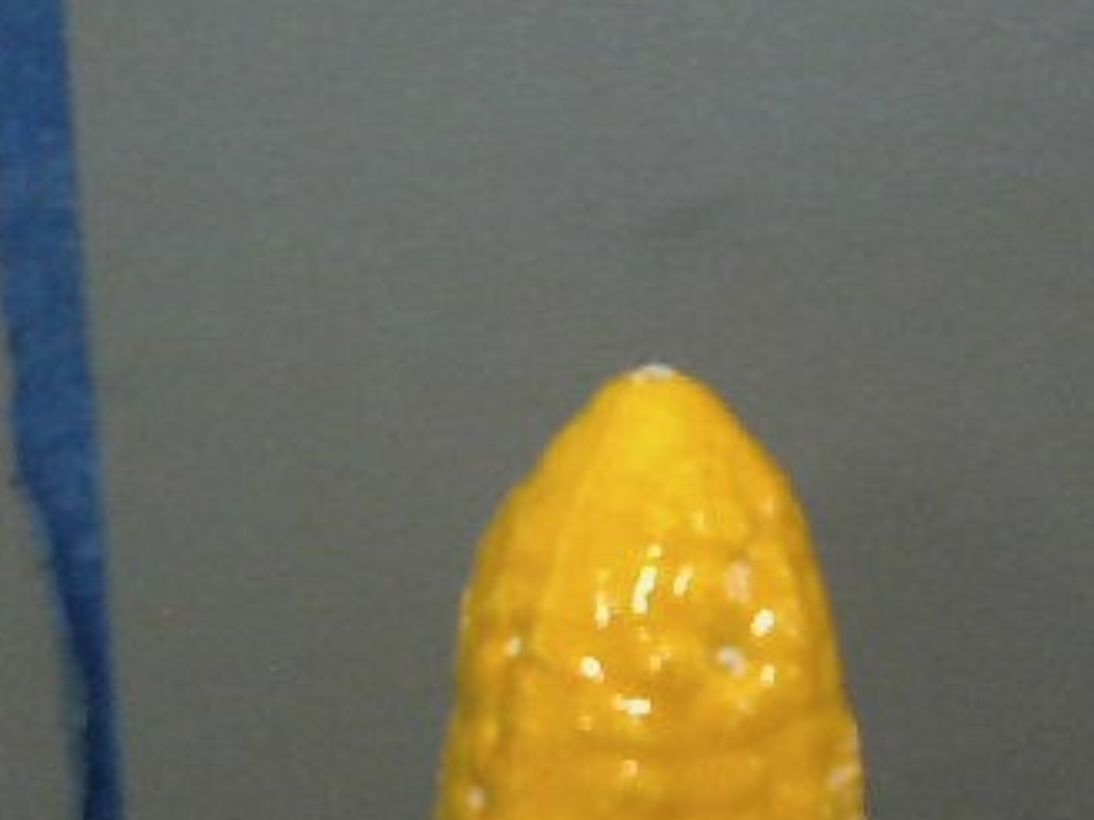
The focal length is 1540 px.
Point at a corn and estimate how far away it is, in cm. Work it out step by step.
Location: (655, 788)
Edges: (455, 711), (848, 711)
Apparent size = 848 − 455 = 393 px
Real size ≈ 3.0 cm
Depth = focal length × real size ÷ apparent size = 1540 × 3.0 ÷ 393 = 11.8 cm
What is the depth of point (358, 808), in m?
0.167
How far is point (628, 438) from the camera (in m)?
0.121
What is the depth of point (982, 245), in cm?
16.2
